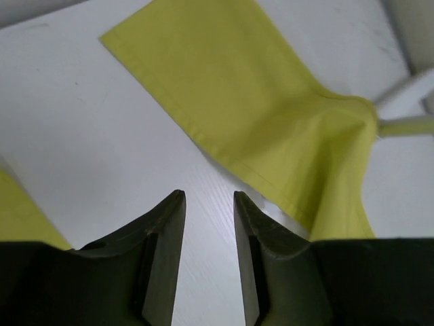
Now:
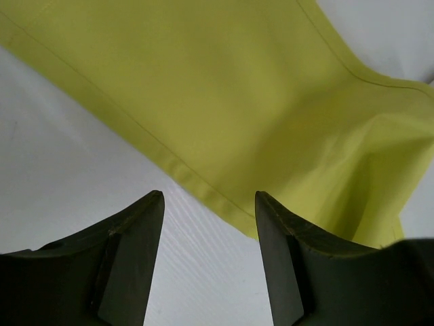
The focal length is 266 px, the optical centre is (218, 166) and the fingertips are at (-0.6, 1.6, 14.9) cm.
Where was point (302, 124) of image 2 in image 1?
[281, 116]
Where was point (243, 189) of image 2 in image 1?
[242, 151]
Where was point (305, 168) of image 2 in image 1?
[281, 138]
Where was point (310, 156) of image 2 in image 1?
[285, 132]
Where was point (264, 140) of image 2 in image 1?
[256, 125]
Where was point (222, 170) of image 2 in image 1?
[228, 139]
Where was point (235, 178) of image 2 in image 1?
[237, 145]
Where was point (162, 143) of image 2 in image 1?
[190, 118]
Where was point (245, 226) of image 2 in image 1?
[243, 173]
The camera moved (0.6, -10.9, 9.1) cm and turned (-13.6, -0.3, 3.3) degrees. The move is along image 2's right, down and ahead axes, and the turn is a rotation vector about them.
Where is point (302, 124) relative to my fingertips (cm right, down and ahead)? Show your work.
Match in image 1: (281, 116)
Lens distortion: small
With the camera's turn undone = (281, 116) rotated by (13.6, 0.3, -3.3) degrees = (282, 42)
Disparity in y = 42 − 124 = -82 px
Pixels from centre = 42 − 166 = -124 px
Depth = (focal length × move down − pixels from centre × move ahead) ÷ disparity = (266 × (-10.9) − (-124) × 9.1) ÷ (-82) = (-2899.4 − (-1128.4)) ÷ (-82) = -1771 ÷ (-82) = 21.6 cm
Right of the camera = (x − centre x) × depth ÷ focal length = (302 − 218) × 21.6 ÷ 266 = 6.8 cm
Down from the camera = (y − centre y) × depth ÷ focal length = (124 − 166) × 21.6 ÷ 266 = -3.4 cm
Offset = (right, down, depth) − fingertips = (6.8, -3.4, 21.6) − (-0.6, 1.6, 14.9) = (7.4, -5.0, 6.7) cm
Would the fingertips close on that exact spot? no
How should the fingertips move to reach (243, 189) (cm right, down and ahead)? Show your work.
Match in image 1: (242, 151)
Lens distortion: small
With the camera's turn undone = (242, 151) rotated by (13.6, 0.3, -3.3) degrees = (242, 84)
Disparity in y = 84 − 189 = -105 px
Pixels from centre = 84 − 166 = -82 px
Depth = (focal length × move down − pixels from centre × move ahead) ÷ disparity = (266 × (-10.9) − (-82) × 9.1) ÷ (-105) = (-2899.4 − (-746.2)) ÷ (-105) = -2153.2 ÷ (-105) = 20.5 cm
Right of the camera = (x − centre x) × depth ÷ focal length = (243 − 218) × 20.5 ÷ 266 = 1.9 cm
Down from the camera = (y − centre y) × depth ÷ focal length = (189 − 166) × 20.5 ÷ 266 = 1.8 cm
Offset = (right, down, depth) − fingertips = (1.9, 1.8, 20.5) − (-0.6, 1.6, 14.9) = (2.5, 0.2, 5.6) cm
Would the fingertips close on that exact spot? no
